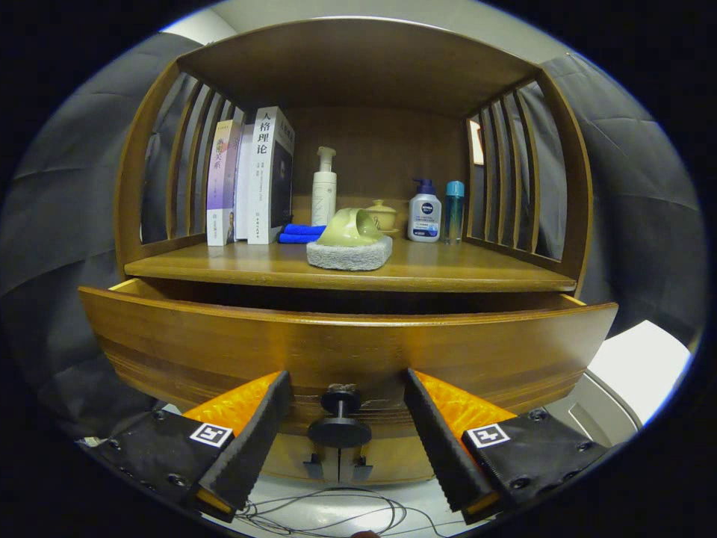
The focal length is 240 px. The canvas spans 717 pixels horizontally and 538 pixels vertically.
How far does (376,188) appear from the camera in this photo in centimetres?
50.3

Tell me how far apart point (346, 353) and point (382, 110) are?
0.586 meters

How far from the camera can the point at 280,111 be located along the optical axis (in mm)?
309

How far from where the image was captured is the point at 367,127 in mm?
467

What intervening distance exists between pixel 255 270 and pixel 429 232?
1.111 ft

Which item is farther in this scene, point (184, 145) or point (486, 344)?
point (184, 145)

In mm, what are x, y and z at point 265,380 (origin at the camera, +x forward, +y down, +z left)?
(119, 73, 53)

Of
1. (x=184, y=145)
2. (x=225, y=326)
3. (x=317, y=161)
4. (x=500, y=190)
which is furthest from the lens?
(x=317, y=161)

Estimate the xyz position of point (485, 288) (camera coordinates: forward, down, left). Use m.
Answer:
(0.192, 0.019, -0.111)

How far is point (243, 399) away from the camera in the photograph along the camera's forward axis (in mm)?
95

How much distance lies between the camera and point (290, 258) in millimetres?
250

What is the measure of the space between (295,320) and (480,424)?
0.111 metres

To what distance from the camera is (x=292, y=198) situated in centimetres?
48.9

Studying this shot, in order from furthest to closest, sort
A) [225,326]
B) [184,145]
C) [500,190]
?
[500,190]
[184,145]
[225,326]

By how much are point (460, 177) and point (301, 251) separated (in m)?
0.436

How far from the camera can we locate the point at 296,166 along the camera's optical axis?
47.8 cm

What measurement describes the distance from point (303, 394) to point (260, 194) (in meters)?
0.309

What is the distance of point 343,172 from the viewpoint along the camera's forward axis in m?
0.492

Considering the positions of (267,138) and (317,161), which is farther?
(317,161)

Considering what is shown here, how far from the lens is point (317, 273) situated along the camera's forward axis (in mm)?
195

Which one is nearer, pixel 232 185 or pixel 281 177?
pixel 232 185

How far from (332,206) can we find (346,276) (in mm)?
266

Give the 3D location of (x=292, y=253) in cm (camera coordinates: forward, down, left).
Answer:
(27.4, -2.1, 7.6)
